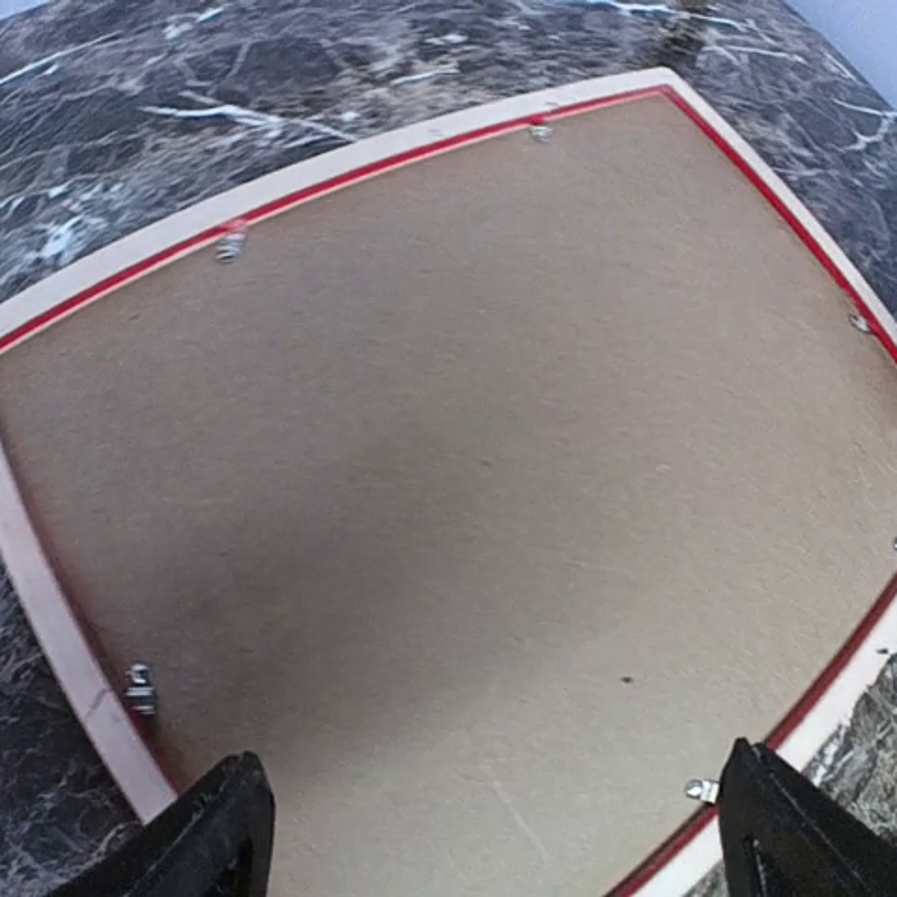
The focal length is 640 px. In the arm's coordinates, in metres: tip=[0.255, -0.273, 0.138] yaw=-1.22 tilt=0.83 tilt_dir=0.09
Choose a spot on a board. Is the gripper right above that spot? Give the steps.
Board: pixel (462, 449)
Spot straight below the gripper: (402, 740)
Error right in the picture: about 0.021 m
Error up in the picture: about 0.106 m
Picture right, in the arm's axes = (cos(yaw), sin(yaw)) = (cos(-1.22), sin(-1.22)) = (0.344, -0.939)
Picture up, in the arm's axes = (-sin(yaw), cos(yaw)) = (0.939, 0.344)
Move = error right * picture right + error up * picture up = 0.021 * (0.344, -0.939) + 0.106 * (0.939, 0.344) = (0.107, 0.017) m
Target = tip + move = (0.255, -0.273) + (0.107, 0.017) = (0.362, -0.256) m
Distance to move = sqrt(0.107^2 + 0.017^2) = 0.108 m
Lined up (within 0.02 m)? 0.108 >= 0.02, so no
